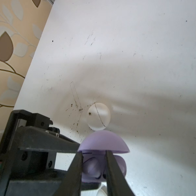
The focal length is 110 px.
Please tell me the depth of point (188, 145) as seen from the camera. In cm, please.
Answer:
14.9 cm
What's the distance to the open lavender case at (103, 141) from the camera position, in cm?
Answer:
9.6 cm
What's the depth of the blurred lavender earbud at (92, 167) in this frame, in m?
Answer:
0.092 m
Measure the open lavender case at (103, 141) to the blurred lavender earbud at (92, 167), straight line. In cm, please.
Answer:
2.1 cm
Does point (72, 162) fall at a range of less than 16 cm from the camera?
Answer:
yes
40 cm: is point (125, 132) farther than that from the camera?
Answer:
no
